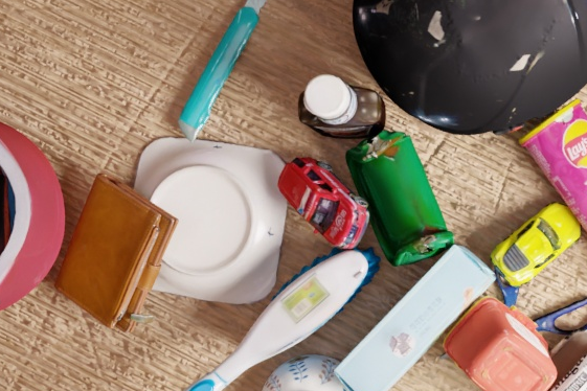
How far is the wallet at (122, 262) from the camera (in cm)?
95.6
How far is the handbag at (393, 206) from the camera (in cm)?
92.2
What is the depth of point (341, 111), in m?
0.866
